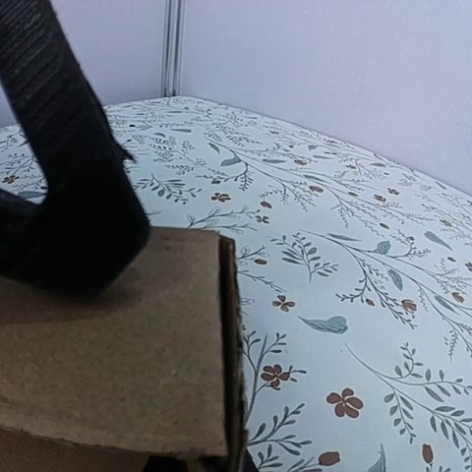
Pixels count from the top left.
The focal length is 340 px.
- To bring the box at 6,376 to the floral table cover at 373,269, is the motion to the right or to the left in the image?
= right
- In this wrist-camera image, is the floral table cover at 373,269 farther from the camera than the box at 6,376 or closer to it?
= farther
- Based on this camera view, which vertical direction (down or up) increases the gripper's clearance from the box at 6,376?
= down
